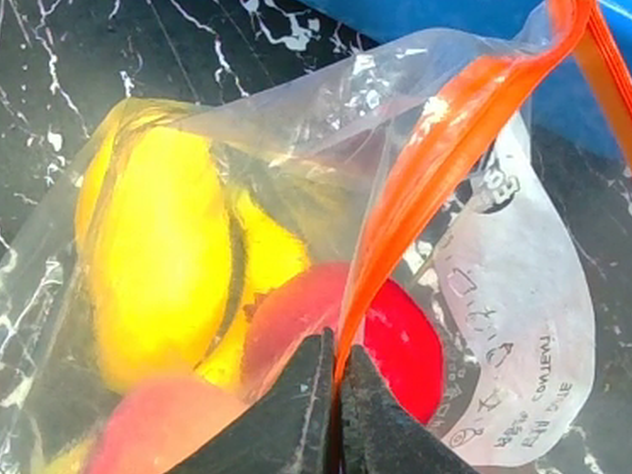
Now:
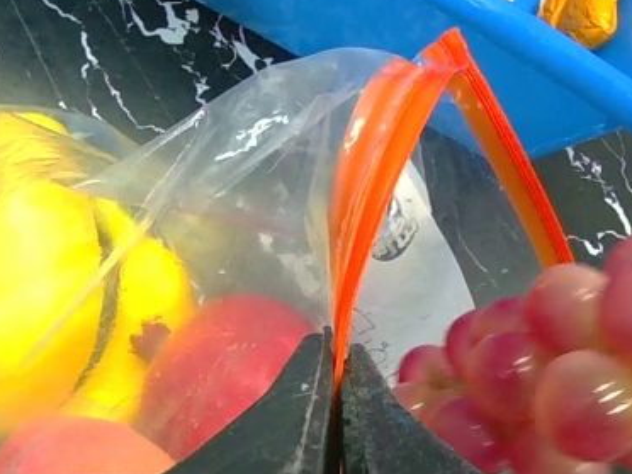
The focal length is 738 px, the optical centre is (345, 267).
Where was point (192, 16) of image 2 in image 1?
[314, 25]
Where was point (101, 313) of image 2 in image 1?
[230, 280]
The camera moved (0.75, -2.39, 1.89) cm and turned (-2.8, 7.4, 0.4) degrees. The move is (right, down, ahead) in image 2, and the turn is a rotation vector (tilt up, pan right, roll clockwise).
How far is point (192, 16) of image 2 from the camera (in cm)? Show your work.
Same point in image 1: (314, 25)
Lens distortion: small
With the camera's turn undone = (314, 25) rotated by (2.8, -7.4, -0.4) degrees = (214, -19)
Disparity in y = -19 - 16 = -35 px
Pixels from centre = -19 - 267 = -286 px
Depth = (focal length · move down - pixels from centre · move ahead) / disparity = (738 · (-2.39) - (-286) · 1.89) / (-35) = (-1763.82 - (-540.54)) / (-35) = -1223.28 / (-35) = 35.0 cm
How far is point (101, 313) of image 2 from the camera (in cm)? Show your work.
Same point in image 1: (230, 280)
Lens distortion: small
With the camera's turn undone = (230, 280) rotated by (2.8, -7.4, -0.4) degrees = (130, 245)
Disparity in y = 245 - 313 = -68 px
Pixels from centre = 245 - 267 = -22 px
Depth = (focal length · move down - pixels from centre · move ahead) / disparity = (738 · (-2.39) - (-22) · 1.89) / (-68) = (-1763.82 - (-41.58)) / (-68) = -1722.24 / (-68) = 25.3 cm
